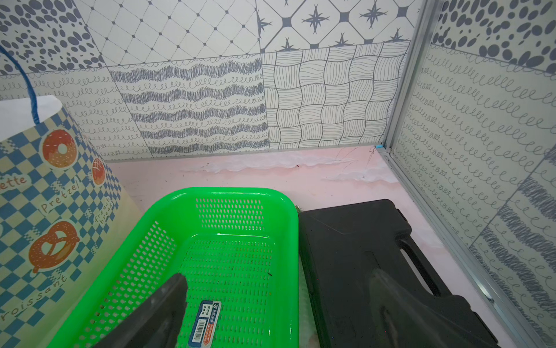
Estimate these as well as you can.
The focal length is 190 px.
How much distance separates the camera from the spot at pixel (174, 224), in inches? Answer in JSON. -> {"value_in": 14.9}
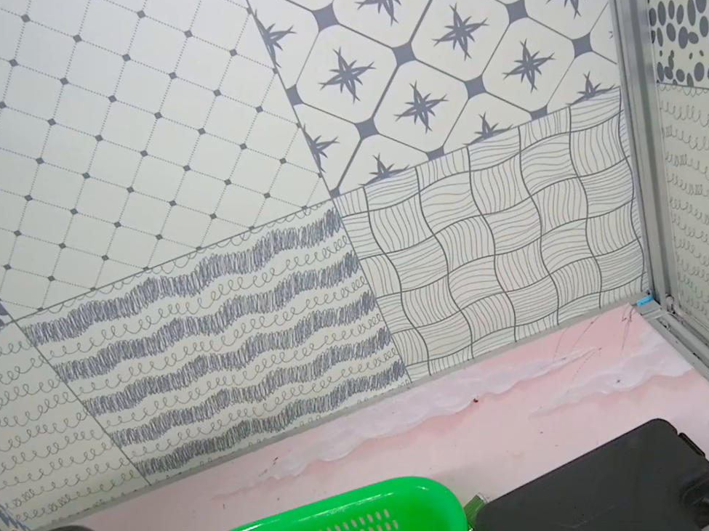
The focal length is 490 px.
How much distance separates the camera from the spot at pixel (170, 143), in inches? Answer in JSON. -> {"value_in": 24.8}
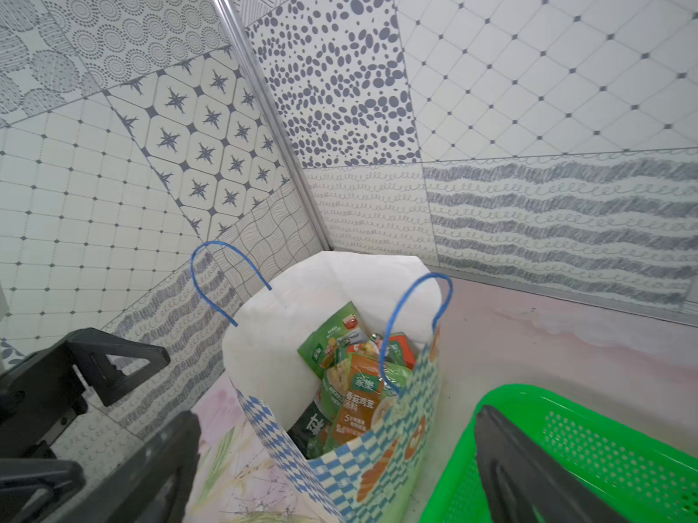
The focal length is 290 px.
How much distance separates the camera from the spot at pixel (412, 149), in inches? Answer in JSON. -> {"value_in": 24.2}
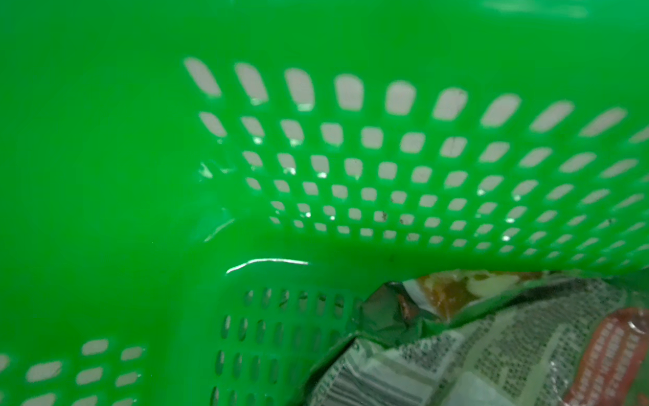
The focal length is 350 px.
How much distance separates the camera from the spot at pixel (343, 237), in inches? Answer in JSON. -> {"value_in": 4.4}
